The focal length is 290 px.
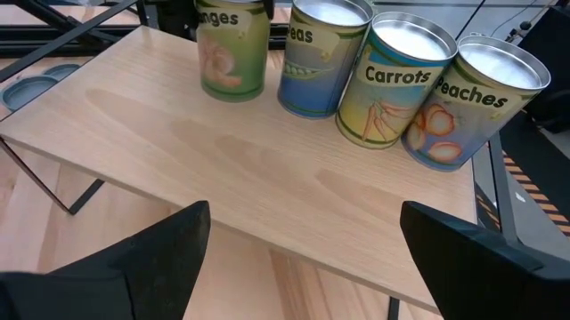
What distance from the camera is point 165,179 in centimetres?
22.7

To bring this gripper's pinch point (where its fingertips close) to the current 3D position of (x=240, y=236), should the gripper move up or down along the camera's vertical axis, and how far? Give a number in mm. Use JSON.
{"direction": "down", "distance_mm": 37}

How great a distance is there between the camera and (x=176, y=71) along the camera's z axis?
0.31 meters

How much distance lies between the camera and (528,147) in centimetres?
179.7

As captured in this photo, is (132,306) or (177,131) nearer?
(132,306)

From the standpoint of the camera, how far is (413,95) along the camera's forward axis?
0.732 feet

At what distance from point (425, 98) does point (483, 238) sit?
18.8 centimetres

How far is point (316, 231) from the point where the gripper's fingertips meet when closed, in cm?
11.4

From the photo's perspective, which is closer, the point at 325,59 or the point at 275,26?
the point at 325,59

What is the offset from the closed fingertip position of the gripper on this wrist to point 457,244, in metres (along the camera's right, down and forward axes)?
(0.037, 0.004, -0.032)

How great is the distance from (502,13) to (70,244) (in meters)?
4.08

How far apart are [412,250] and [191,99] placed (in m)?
0.25

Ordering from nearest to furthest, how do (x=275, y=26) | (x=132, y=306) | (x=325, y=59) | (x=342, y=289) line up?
(x=132, y=306) → (x=325, y=59) → (x=342, y=289) → (x=275, y=26)

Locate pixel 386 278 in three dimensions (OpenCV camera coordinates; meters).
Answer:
(0.073, 0.083, 0.203)

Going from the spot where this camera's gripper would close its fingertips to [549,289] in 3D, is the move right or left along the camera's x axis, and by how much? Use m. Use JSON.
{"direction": "right", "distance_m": 0.040}

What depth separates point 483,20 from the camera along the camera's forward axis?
287.9cm

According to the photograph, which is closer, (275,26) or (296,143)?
(296,143)

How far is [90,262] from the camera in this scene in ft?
0.20

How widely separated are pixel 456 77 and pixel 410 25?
0.06 m

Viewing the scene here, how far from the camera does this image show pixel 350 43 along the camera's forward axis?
0.735ft

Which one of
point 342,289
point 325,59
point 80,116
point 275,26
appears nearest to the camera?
point 325,59

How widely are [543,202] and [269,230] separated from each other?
76.17 inches

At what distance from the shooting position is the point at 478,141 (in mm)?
237

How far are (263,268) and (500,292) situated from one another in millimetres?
298

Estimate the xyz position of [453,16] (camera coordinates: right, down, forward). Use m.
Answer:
(1.720, -1.466, 2.873)

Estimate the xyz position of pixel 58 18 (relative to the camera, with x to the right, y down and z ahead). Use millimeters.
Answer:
(-364, -234, 464)

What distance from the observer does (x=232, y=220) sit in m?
0.21
